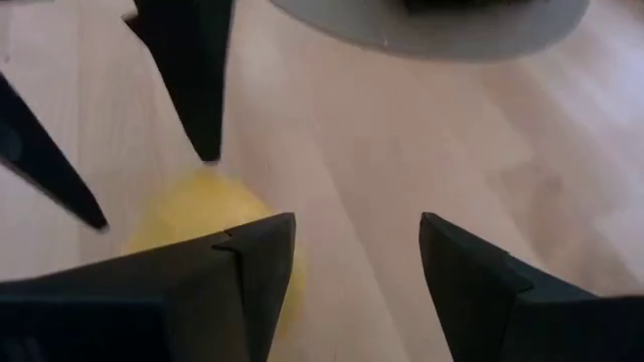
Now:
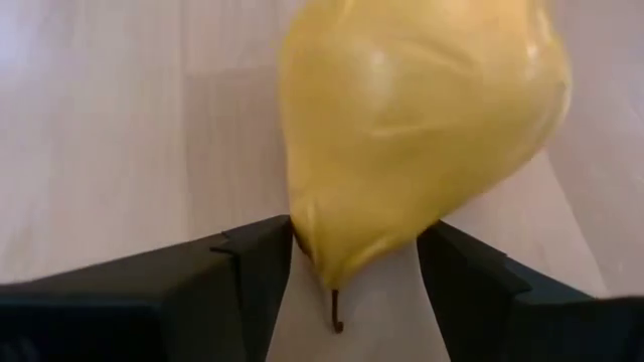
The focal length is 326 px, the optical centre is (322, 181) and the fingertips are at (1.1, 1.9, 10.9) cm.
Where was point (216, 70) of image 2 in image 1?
[106, 172]
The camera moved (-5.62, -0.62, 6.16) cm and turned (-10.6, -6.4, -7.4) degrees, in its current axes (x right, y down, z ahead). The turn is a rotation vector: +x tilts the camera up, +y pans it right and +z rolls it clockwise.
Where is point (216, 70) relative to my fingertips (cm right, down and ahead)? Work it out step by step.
Same point in image 1: (106, 172)
Lens distortion: small
With the camera's turn undone = (106, 172) rotated by (10.6, 6.4, 7.4) degrees = (156, 88)
Disparity in x = 156 - 216 = -60 px
Pixels from centre = 156 - 322 = -166 px
Depth = (focal length · move right - pixels from centre · move ahead) / disparity = (326 · (-5.62) - (-166) · 6.16) / (-60) = (-1832.12 - (-1022.56)) / (-60) = -809.56 / (-60) = 13.5 cm
Right of the camera = (x - centre x) · depth / focal length = (216 - 322) · 13.5 / 326 = -4.4 cm
Down from the camera = (y - centre y) · depth / focal length = (70 - 181) · 13.5 / 326 = -4.6 cm
From the fingertips = (right, down, depth) - fingertips = (-4.4, -4.6, 13.5) - (1.1, 1.9, 10.9) = (-5.5, -6.5, 2.6) cm
Between the fingers? no
